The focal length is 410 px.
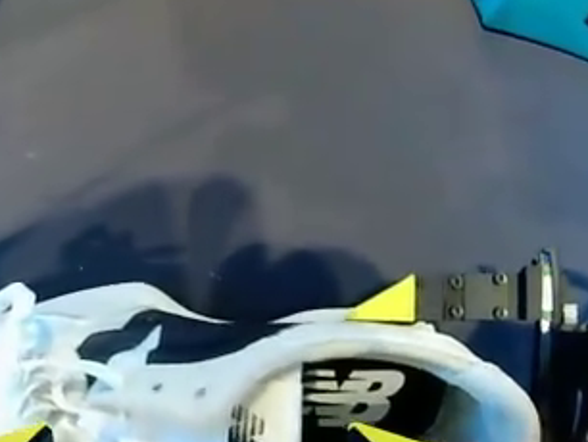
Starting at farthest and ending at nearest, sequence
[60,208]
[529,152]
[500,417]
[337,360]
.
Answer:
[529,152] > [60,208] > [337,360] > [500,417]

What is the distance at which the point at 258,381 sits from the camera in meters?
0.116

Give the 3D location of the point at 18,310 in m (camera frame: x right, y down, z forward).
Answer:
(-0.115, 0.036, 0.139)

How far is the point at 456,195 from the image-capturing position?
235 mm

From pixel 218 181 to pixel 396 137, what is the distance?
0.363ft

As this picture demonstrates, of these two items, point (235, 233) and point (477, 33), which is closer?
point (235, 233)

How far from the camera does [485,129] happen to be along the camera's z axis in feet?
0.808

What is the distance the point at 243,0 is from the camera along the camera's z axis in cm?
25.6

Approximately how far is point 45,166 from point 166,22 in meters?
0.129

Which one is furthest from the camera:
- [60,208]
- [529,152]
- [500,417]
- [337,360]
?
[529,152]

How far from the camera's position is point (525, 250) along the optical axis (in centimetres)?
23.2

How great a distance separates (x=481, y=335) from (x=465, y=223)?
6.6cm

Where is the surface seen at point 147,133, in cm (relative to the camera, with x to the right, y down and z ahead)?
(-8.6, -5.5, 23.1)

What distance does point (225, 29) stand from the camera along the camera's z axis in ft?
0.819

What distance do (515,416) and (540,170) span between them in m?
0.191

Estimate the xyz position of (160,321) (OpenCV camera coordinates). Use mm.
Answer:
(-57, 43, 164)

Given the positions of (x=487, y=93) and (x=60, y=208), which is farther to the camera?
(x=487, y=93)

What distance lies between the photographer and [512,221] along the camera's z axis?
235mm

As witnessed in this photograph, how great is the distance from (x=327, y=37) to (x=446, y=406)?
225 millimetres

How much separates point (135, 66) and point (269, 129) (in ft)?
0.329

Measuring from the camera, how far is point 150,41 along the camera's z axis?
0.806 feet

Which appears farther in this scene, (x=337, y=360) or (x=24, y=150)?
(x=24, y=150)

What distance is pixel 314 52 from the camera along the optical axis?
249 mm
